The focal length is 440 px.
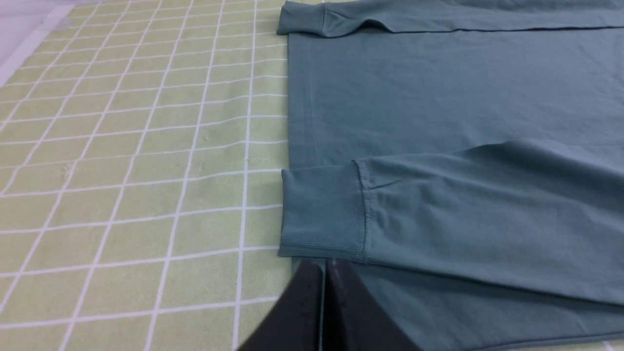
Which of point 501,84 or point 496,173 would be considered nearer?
point 496,173

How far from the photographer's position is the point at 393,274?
0.269 m

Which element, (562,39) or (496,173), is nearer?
(496,173)

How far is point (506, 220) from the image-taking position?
11.64 inches

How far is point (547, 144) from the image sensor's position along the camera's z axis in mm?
341

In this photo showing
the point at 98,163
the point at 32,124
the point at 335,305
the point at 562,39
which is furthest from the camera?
the point at 562,39

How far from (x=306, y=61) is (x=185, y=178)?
0.212 m

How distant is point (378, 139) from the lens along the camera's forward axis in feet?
1.223

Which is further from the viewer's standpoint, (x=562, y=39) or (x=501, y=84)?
(x=562, y=39)

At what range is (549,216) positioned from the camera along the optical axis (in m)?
0.297

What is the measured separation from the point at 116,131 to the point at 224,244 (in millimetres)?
187

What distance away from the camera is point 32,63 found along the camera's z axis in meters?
0.533

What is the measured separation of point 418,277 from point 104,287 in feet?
0.636

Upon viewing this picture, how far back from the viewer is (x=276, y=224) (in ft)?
1.004

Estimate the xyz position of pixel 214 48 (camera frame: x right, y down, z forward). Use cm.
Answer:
(-12.0, -15.9, 52.9)

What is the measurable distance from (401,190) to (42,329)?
24.5cm

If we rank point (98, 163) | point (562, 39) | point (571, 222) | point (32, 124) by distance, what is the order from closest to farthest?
point (571, 222)
point (98, 163)
point (32, 124)
point (562, 39)

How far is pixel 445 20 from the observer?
21.39 inches

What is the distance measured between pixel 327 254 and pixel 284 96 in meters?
0.205

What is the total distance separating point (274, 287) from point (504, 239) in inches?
5.88

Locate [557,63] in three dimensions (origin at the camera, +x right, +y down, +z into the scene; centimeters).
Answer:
(24.5, -11.8, 44.5)

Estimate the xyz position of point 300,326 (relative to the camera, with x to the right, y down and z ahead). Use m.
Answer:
(-0.003, 0.027, 0.081)

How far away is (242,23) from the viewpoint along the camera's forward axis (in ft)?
1.904
